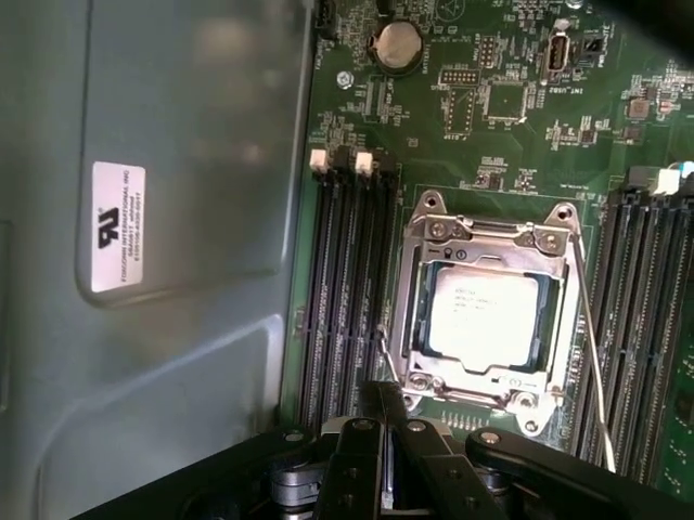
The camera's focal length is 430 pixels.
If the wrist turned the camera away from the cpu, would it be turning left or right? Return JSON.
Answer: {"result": "left"}
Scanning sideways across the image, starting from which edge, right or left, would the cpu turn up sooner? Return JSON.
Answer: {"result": "right"}
